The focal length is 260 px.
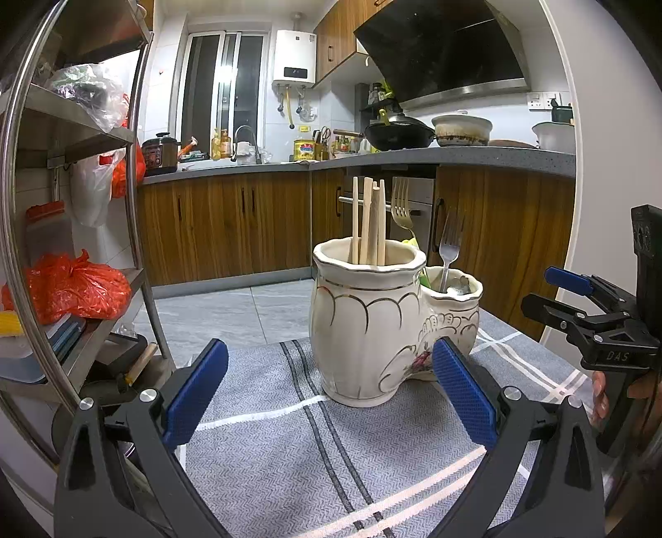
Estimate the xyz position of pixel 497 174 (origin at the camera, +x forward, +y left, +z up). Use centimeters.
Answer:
(44.5, -37.6, 21.7)

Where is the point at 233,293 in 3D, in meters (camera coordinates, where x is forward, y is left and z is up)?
(1.547, 0.597, -0.139)

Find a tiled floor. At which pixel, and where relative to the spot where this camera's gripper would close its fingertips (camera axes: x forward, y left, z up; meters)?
[231,315], offset (1.182, 0.526, -0.202)

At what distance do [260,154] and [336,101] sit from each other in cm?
74.6

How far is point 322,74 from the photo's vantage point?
5.068ft

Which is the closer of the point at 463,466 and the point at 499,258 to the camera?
the point at 463,466

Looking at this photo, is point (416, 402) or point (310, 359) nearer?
point (416, 402)

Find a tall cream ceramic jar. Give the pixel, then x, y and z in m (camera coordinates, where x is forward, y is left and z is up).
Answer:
[364,327], at (0.164, -0.024, -0.037)

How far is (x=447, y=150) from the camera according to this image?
535 mm

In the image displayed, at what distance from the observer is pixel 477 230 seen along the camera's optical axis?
1.743 feet

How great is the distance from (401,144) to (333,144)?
33.76 inches

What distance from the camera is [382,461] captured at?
147mm

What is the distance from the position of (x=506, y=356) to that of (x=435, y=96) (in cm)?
138.1

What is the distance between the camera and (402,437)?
168mm

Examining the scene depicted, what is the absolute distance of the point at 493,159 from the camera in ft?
1.380

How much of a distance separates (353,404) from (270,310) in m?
1.233

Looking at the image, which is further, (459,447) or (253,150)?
(253,150)

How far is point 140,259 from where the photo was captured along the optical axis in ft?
2.105

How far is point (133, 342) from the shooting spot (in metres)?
0.632
